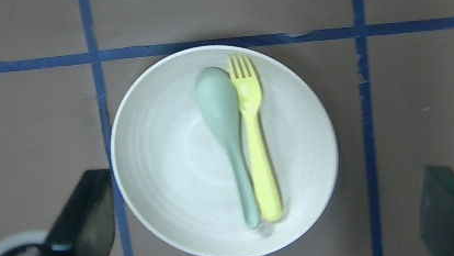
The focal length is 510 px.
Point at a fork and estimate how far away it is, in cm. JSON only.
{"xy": [242, 71], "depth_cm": 45.3}
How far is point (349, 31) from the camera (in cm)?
44.4
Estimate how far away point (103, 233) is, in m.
0.134
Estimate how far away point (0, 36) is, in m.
0.476
